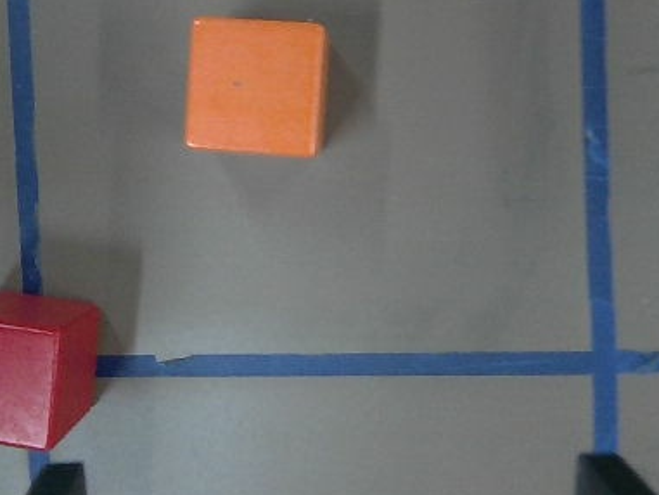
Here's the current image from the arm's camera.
the surface at (x=618, y=416) camera range: 0.35 metres.
the surface at (x=658, y=68) depth value: 0.33 metres.
3D dist the surface at (x=656, y=231) to the surface at (x=557, y=286): 0.05 metres.
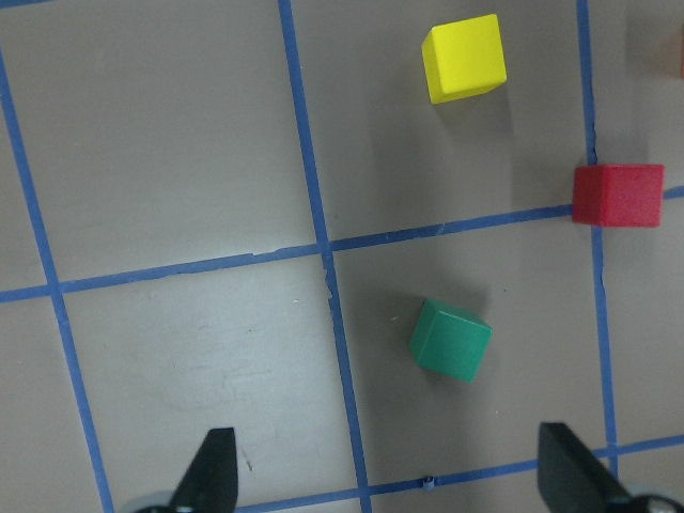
the surface at (x=151, y=28) camera range: 0.40 metres.
the surface at (x=497, y=90) depth value: 0.42 metres.
3D dist the surface at (x=78, y=229) to the surface at (x=447, y=64): 0.33 metres.
